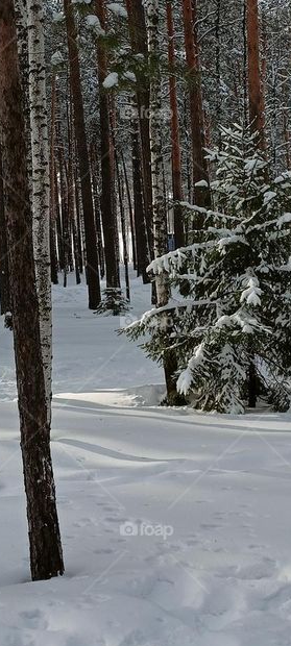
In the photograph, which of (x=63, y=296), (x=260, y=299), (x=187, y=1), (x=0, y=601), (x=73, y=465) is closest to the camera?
(x=0, y=601)

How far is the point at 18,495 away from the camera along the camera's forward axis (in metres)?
5.73

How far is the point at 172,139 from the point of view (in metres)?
20.5

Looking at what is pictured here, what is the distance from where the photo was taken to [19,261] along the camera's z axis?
13.8 feet

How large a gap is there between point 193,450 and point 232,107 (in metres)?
23.2

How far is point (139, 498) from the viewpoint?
18.2 feet

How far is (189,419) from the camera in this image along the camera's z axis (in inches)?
320

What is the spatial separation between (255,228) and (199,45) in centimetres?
1676

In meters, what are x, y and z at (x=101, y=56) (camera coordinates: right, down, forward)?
(-0.60, -3.68, 10.67)

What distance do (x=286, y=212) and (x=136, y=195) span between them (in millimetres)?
19632

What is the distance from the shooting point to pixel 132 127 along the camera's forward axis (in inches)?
1137

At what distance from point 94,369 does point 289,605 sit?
30.5 feet

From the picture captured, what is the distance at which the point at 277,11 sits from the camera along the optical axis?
29.5 metres

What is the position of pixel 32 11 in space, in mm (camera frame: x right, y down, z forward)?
(-1021, -2822, 6972)

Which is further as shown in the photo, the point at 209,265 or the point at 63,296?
the point at 63,296

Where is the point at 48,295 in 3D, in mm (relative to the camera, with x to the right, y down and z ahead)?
(-896, -261, 7311)

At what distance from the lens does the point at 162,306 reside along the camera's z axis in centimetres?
868

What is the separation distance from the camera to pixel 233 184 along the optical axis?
28.4 ft

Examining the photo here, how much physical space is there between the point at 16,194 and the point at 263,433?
3.93 metres

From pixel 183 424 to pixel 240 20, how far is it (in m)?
17.9

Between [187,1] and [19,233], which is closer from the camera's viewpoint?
[19,233]

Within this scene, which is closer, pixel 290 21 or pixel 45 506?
pixel 45 506

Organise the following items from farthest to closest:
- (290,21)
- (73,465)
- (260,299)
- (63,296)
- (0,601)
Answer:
(290,21) > (63,296) > (260,299) > (73,465) > (0,601)
